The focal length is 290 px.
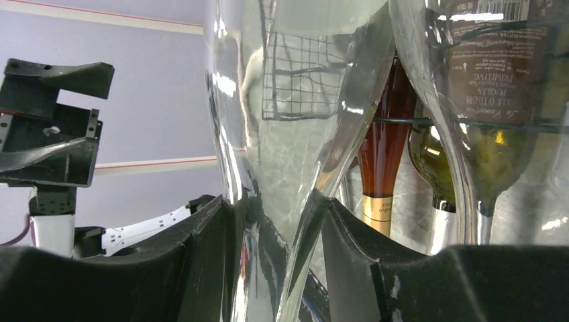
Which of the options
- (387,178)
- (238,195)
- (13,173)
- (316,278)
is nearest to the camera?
(238,195)

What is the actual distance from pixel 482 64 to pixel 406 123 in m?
0.09

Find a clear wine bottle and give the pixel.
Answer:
[288, 134]

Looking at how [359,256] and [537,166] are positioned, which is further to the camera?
[537,166]

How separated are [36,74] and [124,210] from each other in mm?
659

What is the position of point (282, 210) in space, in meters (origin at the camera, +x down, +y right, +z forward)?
(0.020, -0.003, 0.114)

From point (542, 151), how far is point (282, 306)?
0.21 m

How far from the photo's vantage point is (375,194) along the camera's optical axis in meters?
0.28

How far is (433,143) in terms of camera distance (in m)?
0.20

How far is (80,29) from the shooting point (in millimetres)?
698

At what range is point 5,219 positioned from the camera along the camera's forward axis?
72.8cm

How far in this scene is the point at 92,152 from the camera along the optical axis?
12.01 inches

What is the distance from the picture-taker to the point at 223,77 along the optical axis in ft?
0.34

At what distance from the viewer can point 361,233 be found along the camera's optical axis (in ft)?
0.28

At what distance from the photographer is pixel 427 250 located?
11.58 inches

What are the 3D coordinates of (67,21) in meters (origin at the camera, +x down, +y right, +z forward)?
(-0.328, -0.527, 0.682)

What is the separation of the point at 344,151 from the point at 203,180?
0.94 meters

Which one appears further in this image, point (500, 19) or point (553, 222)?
point (553, 222)
